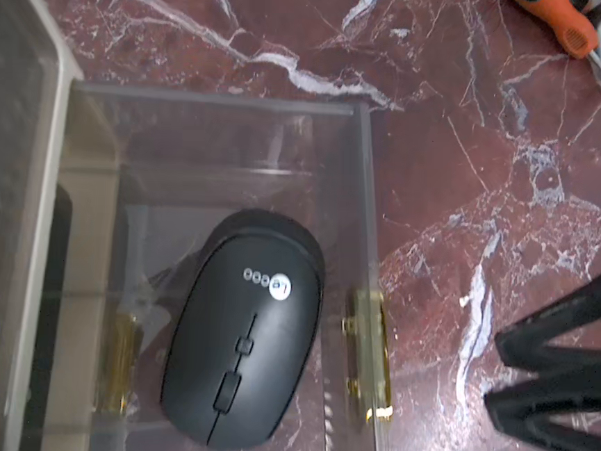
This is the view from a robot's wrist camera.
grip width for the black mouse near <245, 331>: 5.5 centimeters
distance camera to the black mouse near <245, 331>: 19.0 centimeters
